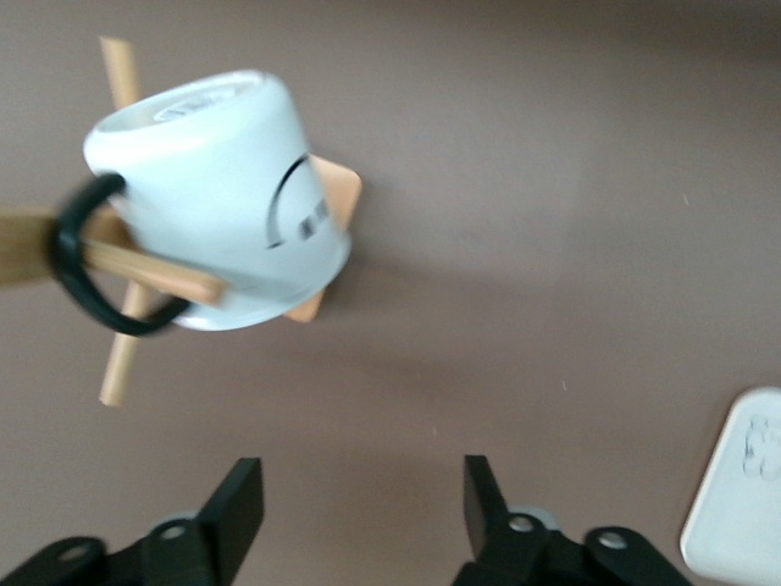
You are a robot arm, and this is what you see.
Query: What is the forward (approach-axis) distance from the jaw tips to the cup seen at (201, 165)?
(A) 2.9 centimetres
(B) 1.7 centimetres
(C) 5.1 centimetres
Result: A
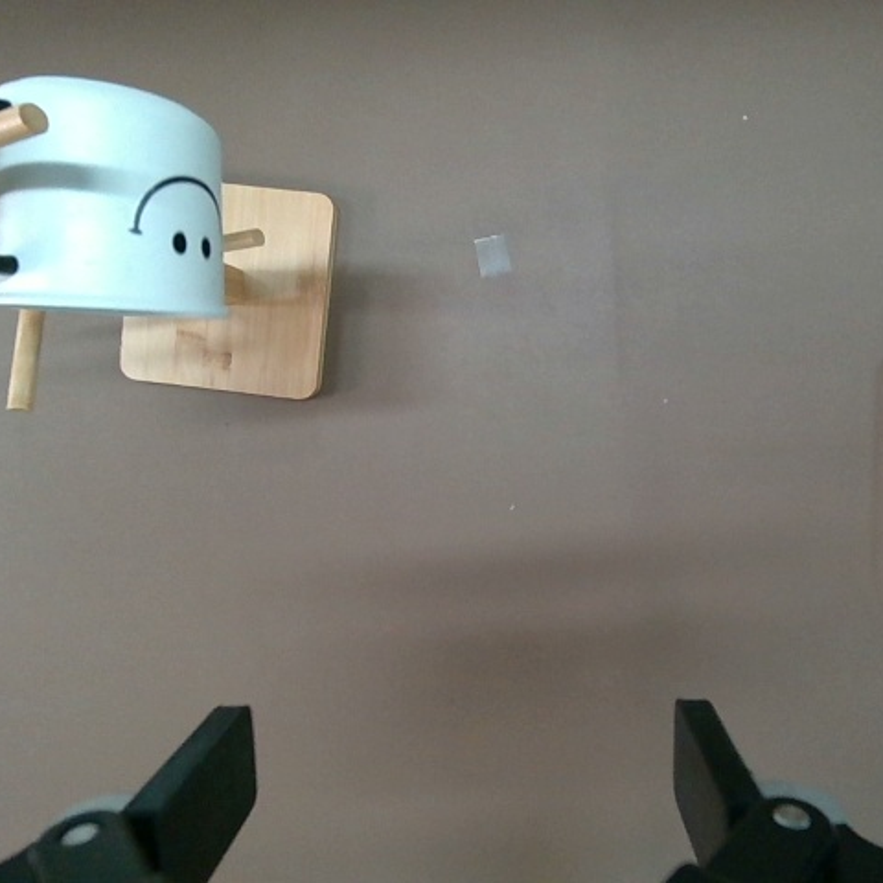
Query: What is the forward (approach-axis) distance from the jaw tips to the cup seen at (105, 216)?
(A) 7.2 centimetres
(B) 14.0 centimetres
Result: B
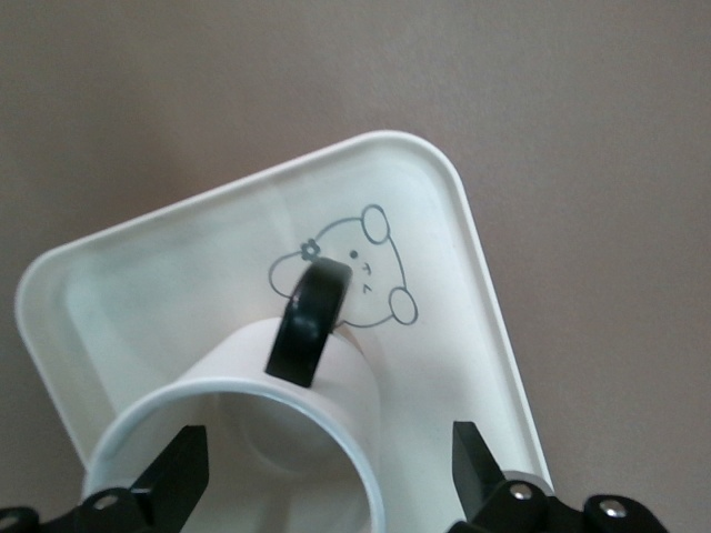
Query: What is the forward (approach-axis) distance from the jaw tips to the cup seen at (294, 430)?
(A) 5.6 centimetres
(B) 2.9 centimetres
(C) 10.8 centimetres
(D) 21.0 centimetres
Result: A
